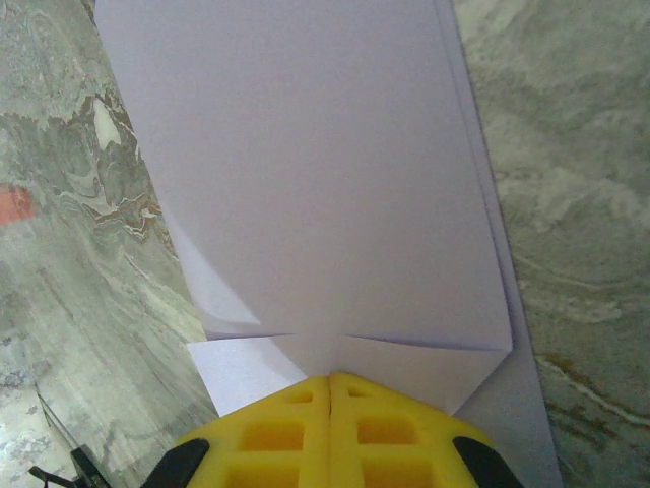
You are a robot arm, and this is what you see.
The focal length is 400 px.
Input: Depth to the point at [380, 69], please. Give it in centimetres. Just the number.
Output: 6.3
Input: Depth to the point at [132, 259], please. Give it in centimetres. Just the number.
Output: 16.3
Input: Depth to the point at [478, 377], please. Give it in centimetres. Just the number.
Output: 6.7
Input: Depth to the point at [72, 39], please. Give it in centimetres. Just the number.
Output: 14.1
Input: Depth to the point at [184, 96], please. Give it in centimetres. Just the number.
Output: 10.4
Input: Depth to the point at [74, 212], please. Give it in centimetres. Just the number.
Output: 20.1
